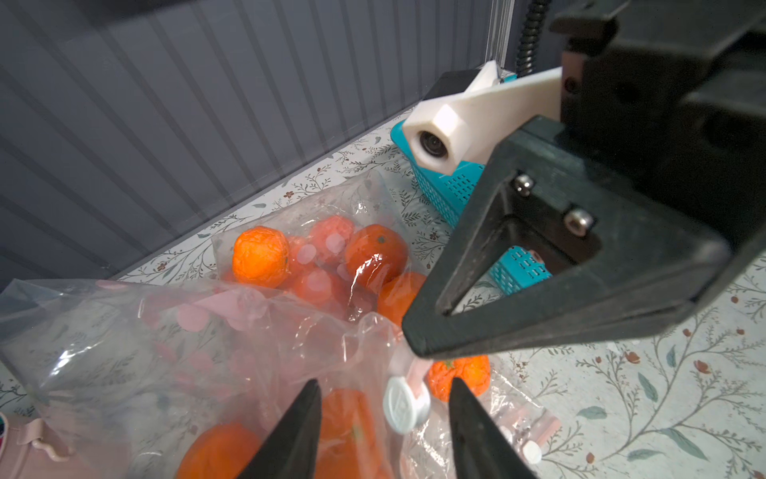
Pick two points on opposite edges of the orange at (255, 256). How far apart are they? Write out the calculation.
Physical size ~ 5.7 cm
Edges: (233, 256), (288, 257)
Size in pixels = sqrt((288 - 233)**2 + (257 - 256)**2) = 55 px
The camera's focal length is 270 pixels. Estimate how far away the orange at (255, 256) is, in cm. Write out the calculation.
Depth = focal length * physical size / size in pixels = 270 * 5.7 / 55 = 28.0 cm
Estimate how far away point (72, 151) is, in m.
0.37
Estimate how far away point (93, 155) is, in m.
0.39
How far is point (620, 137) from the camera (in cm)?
7.4
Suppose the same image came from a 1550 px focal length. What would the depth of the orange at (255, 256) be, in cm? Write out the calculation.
Depth = focal length * physical size / size in pixels = 1550 * 5.7 / 55 = 160.6 cm
